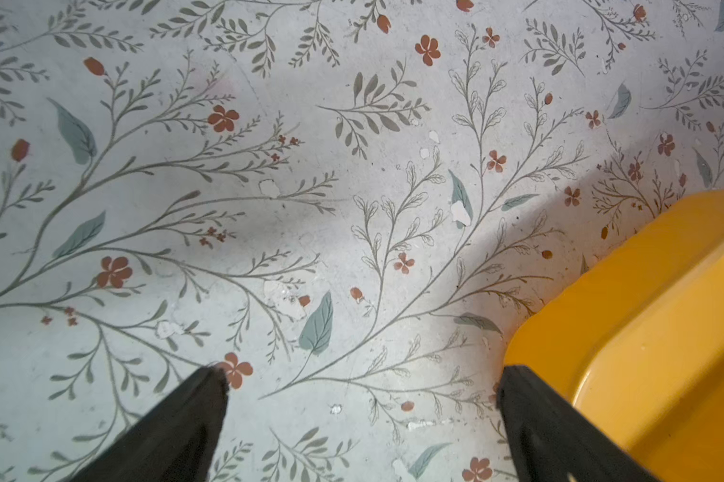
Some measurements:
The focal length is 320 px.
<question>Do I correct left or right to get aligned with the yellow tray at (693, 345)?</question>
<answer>Going by the photo, right.</answer>
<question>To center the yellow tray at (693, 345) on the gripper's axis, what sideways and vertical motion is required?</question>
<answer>Move 0.245 meters to the right and 0.116 meters down.</answer>
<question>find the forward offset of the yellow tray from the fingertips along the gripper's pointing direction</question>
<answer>0.111 meters more.</answer>
